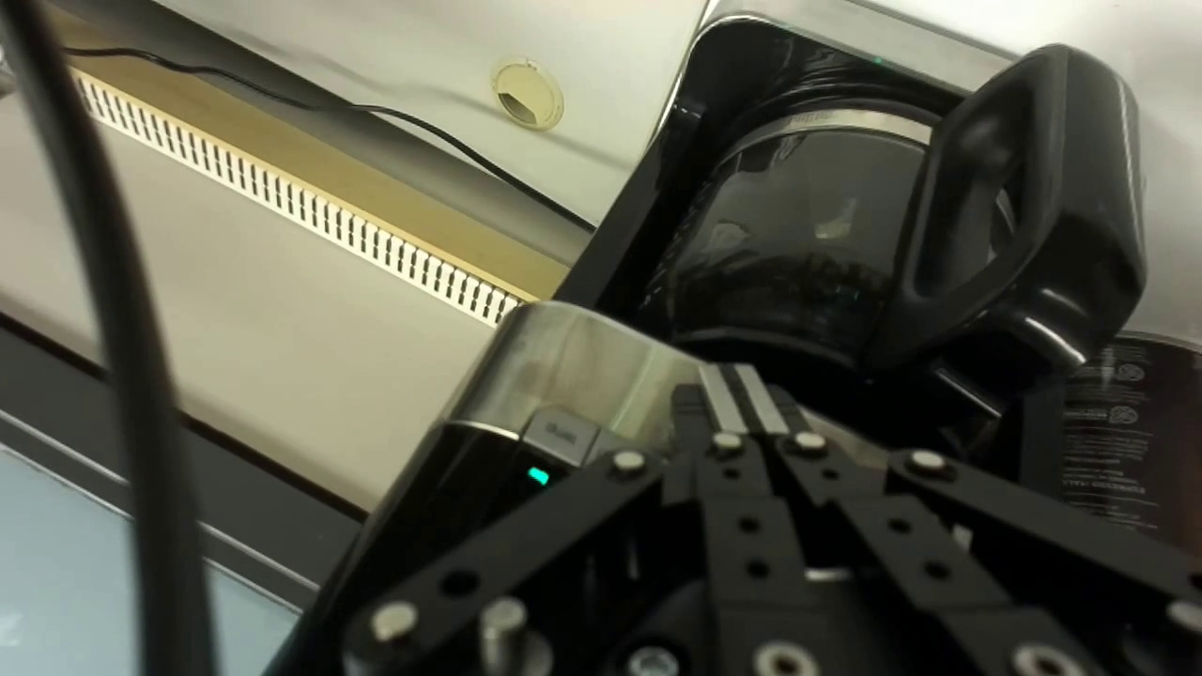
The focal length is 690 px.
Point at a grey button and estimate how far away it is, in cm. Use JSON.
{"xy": [561, 433], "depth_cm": 16.7}
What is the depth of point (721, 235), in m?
0.288
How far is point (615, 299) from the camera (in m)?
0.287
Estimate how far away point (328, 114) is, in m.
0.756
